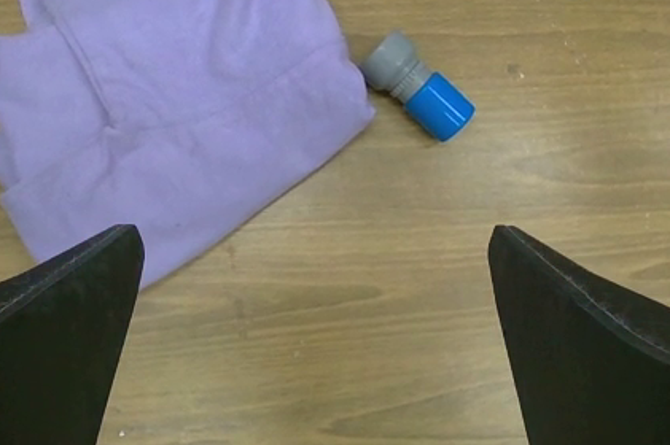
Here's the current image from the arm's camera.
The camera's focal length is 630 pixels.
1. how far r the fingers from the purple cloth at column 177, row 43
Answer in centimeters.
20.7 centimetres
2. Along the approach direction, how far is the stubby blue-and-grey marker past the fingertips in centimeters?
16.6 centimetres
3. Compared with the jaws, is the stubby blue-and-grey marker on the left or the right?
right
